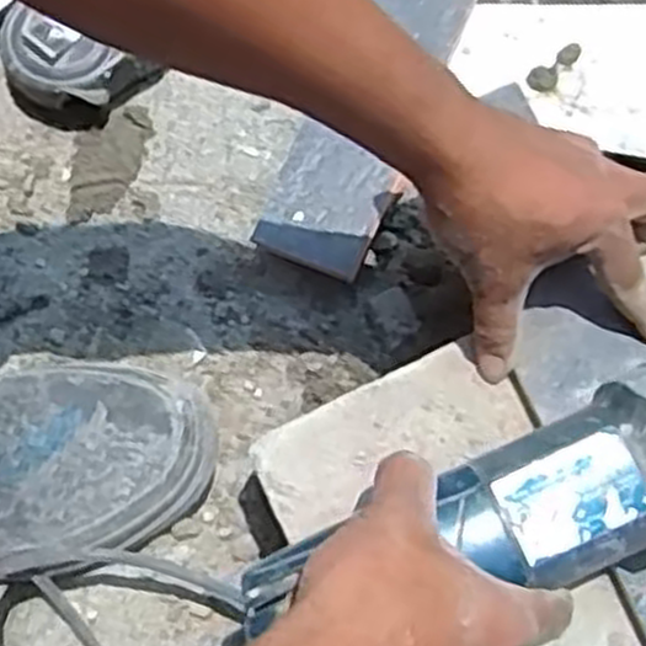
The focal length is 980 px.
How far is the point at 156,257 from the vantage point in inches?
22.30

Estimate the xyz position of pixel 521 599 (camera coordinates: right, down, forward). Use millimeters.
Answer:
(75, 104, 363)

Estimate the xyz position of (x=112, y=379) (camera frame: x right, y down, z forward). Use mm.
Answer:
(-108, 29, 505)

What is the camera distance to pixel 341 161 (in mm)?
555

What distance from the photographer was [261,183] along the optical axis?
571 mm

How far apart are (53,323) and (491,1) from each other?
12.77 inches

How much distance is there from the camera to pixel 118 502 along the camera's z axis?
1.633ft

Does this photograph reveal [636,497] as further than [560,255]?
No

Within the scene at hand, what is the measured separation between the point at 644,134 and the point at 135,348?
1.033ft

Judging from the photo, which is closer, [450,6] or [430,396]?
[430,396]

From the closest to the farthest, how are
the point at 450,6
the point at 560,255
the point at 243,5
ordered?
1. the point at 243,5
2. the point at 560,255
3. the point at 450,6

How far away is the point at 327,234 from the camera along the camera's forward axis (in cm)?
54.0

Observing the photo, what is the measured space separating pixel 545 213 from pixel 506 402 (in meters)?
0.105

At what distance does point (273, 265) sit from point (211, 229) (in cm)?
4.2

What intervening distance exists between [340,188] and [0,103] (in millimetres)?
208

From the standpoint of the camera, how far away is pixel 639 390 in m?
0.388

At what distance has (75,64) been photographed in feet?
1.808

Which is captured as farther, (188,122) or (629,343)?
(188,122)

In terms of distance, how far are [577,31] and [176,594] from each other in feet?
1.302

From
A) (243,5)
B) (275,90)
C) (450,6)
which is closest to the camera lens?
(243,5)

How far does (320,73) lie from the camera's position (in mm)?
357

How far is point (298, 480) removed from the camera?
0.461 meters

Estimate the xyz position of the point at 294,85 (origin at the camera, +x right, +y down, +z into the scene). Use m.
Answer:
(-0.010, -0.089, 0.366)
